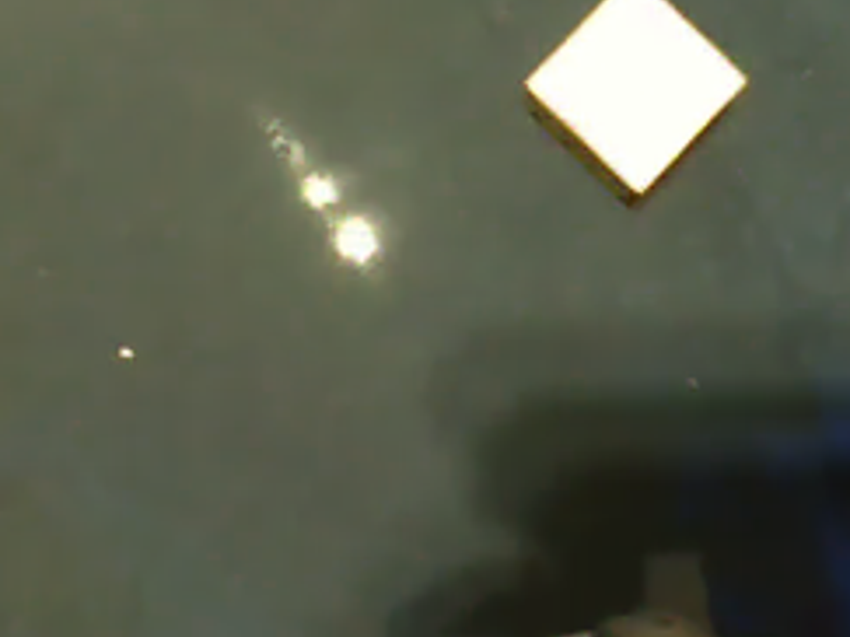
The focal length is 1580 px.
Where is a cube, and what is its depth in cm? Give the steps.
Pixel: (634, 85)
Endpoints: (578, 145), (691, 26)
Size in pixels = sqrt((691 - 578)**2 + (145 - 26)**2) = 164 px
Real size ~ 3.3 cm
Depth = focal length * real size / size in pixels = 1580 * 3.3 / 164 = 31.8 cm
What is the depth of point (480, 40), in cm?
33.3
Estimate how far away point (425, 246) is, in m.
0.326
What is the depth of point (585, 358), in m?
0.330
